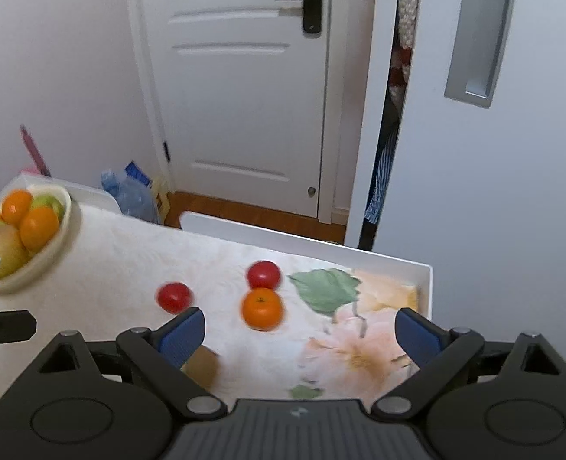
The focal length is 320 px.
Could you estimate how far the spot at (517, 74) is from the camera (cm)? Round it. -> 20 cm
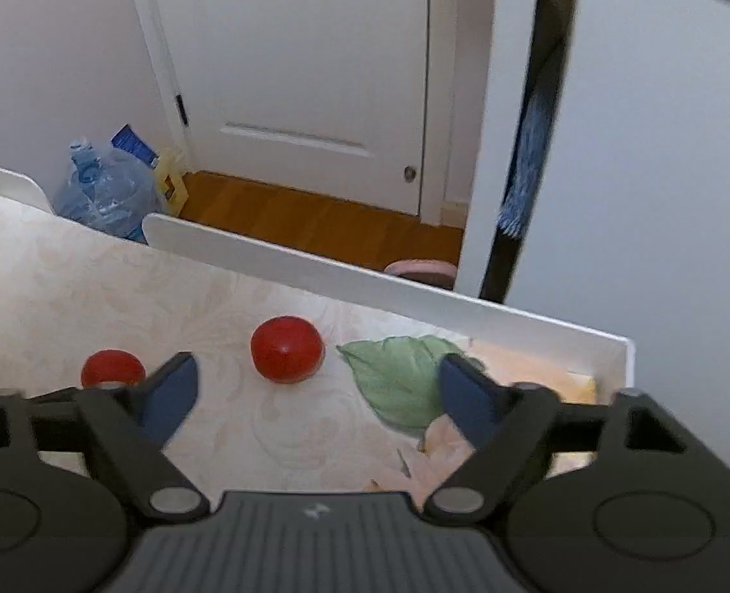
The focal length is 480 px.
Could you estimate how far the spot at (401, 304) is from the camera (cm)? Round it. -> 23 cm
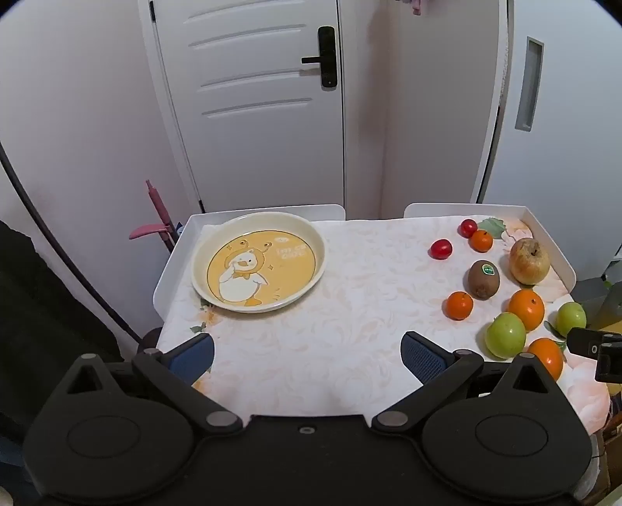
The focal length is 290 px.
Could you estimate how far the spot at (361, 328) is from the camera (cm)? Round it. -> 35 cm
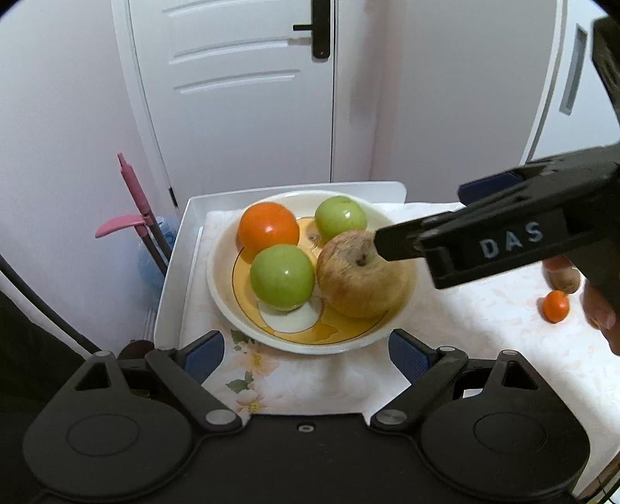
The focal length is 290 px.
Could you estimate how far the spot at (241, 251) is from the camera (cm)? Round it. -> 30 cm
